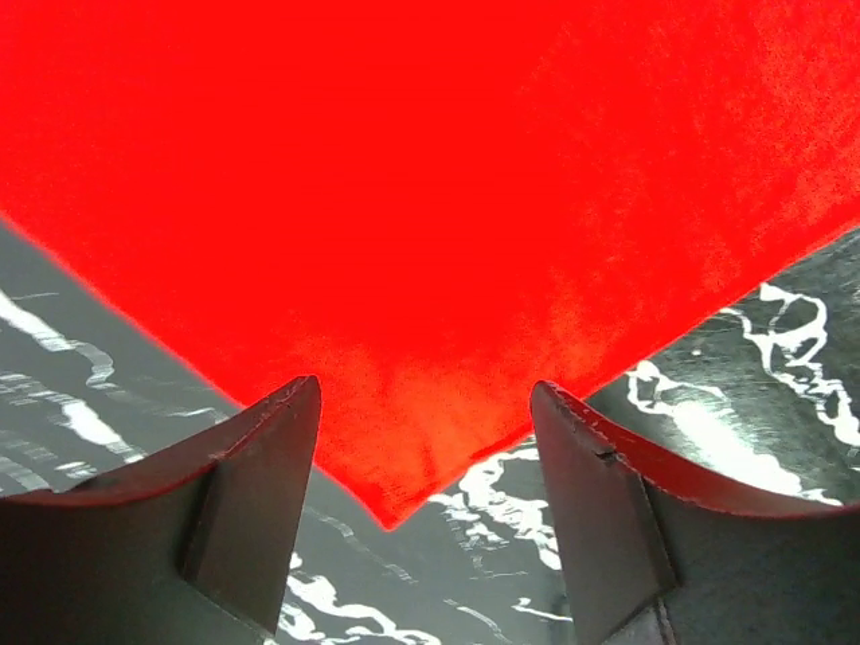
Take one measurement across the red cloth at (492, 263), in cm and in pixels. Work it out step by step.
True span: about 27.4 cm
Edges: (65, 263), (786, 263)
Apparent span = 786 - 65 = 721 px
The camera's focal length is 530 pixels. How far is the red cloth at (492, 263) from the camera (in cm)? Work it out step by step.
Depth = focal length * true span / apparent span = 530 * 27.4 / 721 = 20.1 cm
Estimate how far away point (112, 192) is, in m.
0.20
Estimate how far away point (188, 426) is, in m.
0.25
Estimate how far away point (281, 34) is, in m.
0.16
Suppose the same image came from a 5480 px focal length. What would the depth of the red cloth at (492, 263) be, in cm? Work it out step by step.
Depth = focal length * true span / apparent span = 5480 * 27.4 / 721 = 208.3 cm
